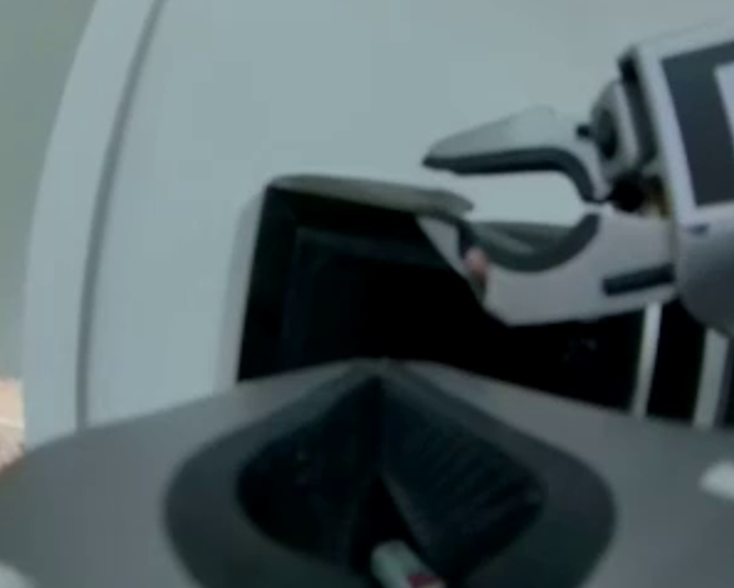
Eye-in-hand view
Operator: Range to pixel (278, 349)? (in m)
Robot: Maybe 0.205 m.
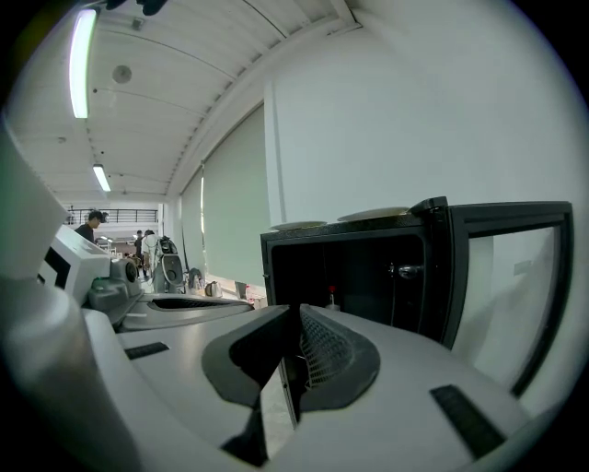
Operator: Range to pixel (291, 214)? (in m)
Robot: Maybe 0.769 m.
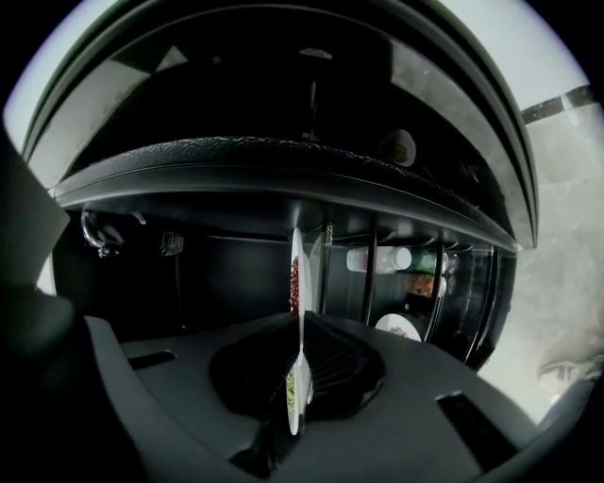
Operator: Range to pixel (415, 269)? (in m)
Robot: Maybe 0.355 m.
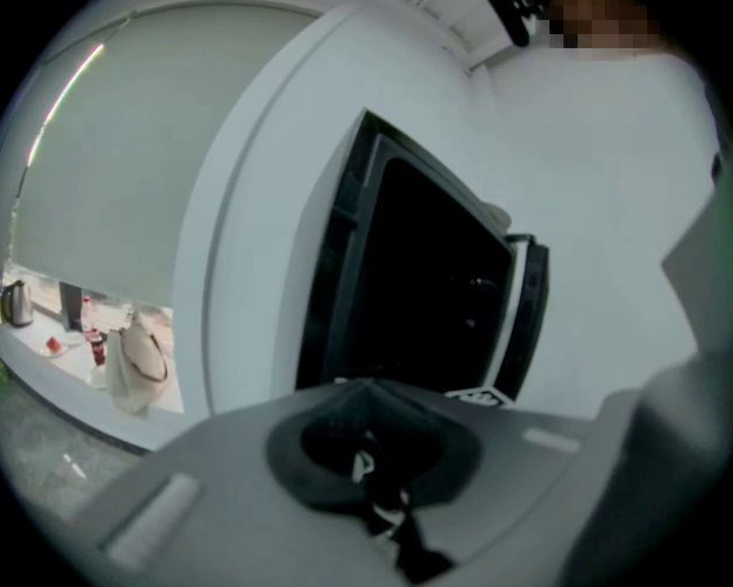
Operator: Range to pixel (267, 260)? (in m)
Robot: Maybe 0.426 m.
